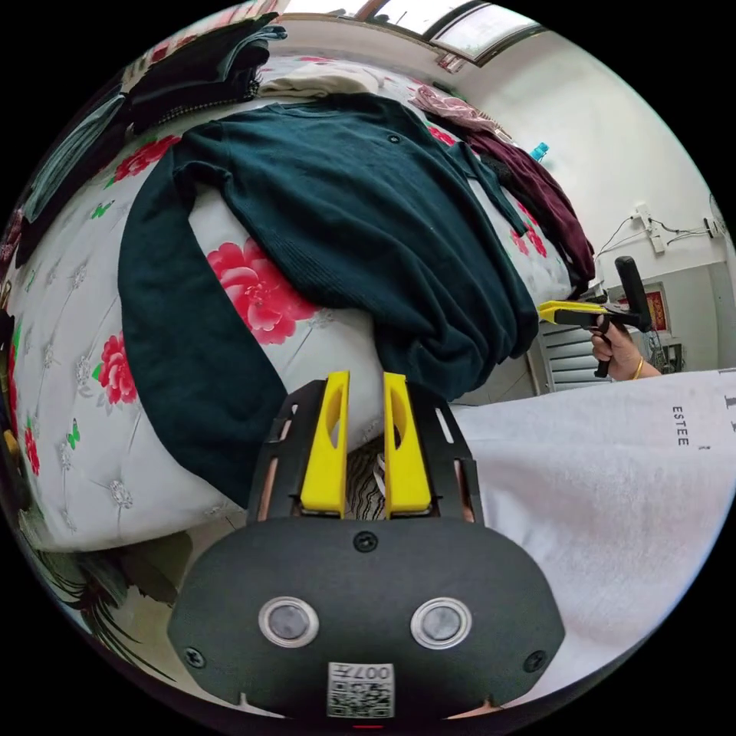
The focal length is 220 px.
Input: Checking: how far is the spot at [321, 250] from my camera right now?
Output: Around 19 centimeters.
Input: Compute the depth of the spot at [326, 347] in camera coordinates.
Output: Around 19 centimeters.
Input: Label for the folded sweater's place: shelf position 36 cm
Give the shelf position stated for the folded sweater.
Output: 36 cm
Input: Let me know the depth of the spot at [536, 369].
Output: Around 154 centimeters.
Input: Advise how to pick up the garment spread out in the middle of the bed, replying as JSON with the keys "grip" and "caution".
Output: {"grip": "pinch a fold of the fabric gently between the jaws", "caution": "lift slowly so the knit doesn't stretch or snag"}
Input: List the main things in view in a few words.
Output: Bed, sweater, other clothes, two grippers, hand, window, wall socket
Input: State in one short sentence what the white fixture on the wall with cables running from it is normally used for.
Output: It is normally used to supply electricity to plugged-in devices.
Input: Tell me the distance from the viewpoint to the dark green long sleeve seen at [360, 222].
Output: Around 19 centimeters.
